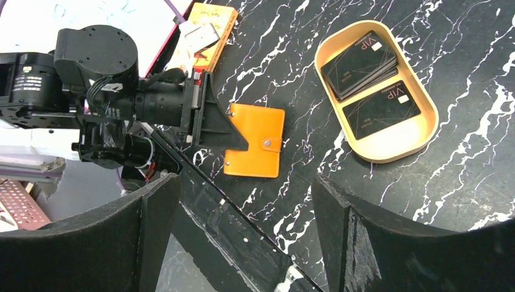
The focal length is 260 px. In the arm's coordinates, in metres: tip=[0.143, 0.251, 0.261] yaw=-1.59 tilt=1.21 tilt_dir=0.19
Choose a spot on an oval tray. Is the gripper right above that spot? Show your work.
Oval tray: at (364, 157)
Going straight down, the gripper lands at: (339, 205)
Gap right in the picture ≈ 0.043 m
Gap up in the picture ≈ 0.056 m
Picture right, in the arm's axes = (cos(yaw), sin(yaw)) = (cos(-1.59), sin(-1.59)) = (-0.019, -1.000)
Picture up, in the arm's axes = (-sin(yaw), cos(yaw)) = (1.000, -0.019)
Move = gap right * picture right + gap up * picture up = 0.043 * (-0.019, -1.000) + 0.056 * (1.000, -0.019) = (0.055, -0.044) m
New position = tip + move = (0.143, 0.251) + (0.055, -0.044) = (0.198, 0.207) m
Length of the move = sqrt(0.055^2 + (-0.044)^2) = 0.070 m
Lined up (within 0.02 m)? 0.070 >= 0.02, so no
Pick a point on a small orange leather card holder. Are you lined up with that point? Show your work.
Small orange leather card holder: at (255, 148)
Going straight down, the gripper lands at: (339, 205)
Gap right in the picture ≈ -0.104 m
Gap up in the picture ≈ 0.086 m
Picture right, in the arm's axes = (cos(yaw), sin(yaw)) = (cos(-1.59), sin(-1.59)) = (-0.019, -1.000)
Picture up, in the arm's axes = (-sin(yaw), cos(yaw)) = (1.000, -0.019)
Move = gap right * picture right + gap up * picture up = -0.104 * (-0.019, -1.000) + 0.086 * (1.000, -0.019) = (0.088, 0.102) m
New position = tip + move = (0.143, 0.251) + (0.088, 0.102) = (0.231, 0.353) m
Length of the move = sqrt(0.088^2 + 0.102^2) = 0.135 m
Lined up (within 0.02 m)? 0.135 >= 0.02, so no
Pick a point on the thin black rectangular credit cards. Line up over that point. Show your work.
Thin black rectangular credit cards: at (379, 109)
Going straight down, the gripper lands at: (339, 205)
Gap right in the picture ≈ 0.068 m
Gap up in the picture ≈ 0.123 m
Picture right, in the arm's axes = (cos(yaw), sin(yaw)) = (cos(-1.59), sin(-1.59)) = (-0.019, -1.000)
Picture up, in the arm's axes = (-sin(yaw), cos(yaw)) = (1.000, -0.019)
Move = gap right * picture right + gap up * picture up = 0.068 * (-0.019, -1.000) + 0.123 * (1.000, -0.019) = (0.122, -0.070) m
New position = tip + move = (0.143, 0.251) + (0.122, -0.070) = (0.265, 0.181) m
Length of the move = sqrt(0.122^2 + (-0.070)^2) = 0.141 m
Lined up before the move (within 0.02 m)? 0.141 >= 0.02, so no
